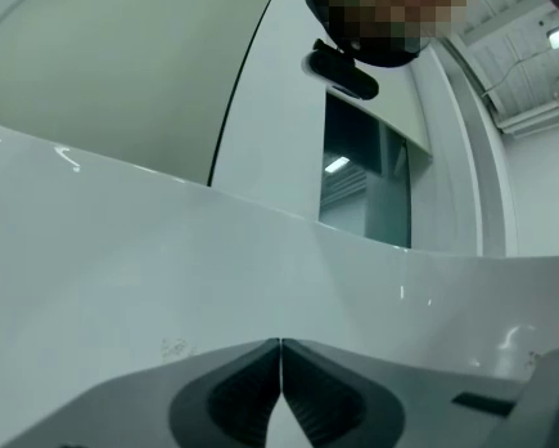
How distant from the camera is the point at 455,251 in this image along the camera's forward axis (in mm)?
690

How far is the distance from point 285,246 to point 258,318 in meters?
0.107

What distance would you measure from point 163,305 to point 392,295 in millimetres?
371

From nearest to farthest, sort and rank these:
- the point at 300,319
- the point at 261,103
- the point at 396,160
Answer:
the point at 300,319, the point at 261,103, the point at 396,160

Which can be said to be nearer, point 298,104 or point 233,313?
point 233,313

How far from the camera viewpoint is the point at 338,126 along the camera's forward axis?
3.492ft

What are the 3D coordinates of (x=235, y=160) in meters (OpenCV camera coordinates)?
(-0.073, -0.108, 0.319)

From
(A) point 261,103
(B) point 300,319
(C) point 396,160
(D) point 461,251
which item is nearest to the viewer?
(B) point 300,319

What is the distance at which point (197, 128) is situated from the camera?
1.490ft

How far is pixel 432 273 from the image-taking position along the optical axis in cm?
32.5

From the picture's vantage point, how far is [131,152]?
38.9 cm

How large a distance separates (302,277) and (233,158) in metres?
0.223

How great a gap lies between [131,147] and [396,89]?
3.942 ft

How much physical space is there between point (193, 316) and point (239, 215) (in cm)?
14.4

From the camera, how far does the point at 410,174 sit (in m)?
0.997

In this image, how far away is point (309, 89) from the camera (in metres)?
0.409

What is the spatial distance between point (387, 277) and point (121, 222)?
428 millimetres

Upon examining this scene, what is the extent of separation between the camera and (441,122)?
32.47 inches

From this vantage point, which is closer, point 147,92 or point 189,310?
point 189,310

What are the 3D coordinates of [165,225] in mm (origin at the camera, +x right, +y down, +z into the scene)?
(-143, 0, 223)

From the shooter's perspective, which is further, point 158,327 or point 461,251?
point 461,251

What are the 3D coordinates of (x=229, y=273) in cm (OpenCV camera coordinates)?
(-6.5, 6.4, 24.1)

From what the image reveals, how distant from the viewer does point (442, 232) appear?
2.528ft
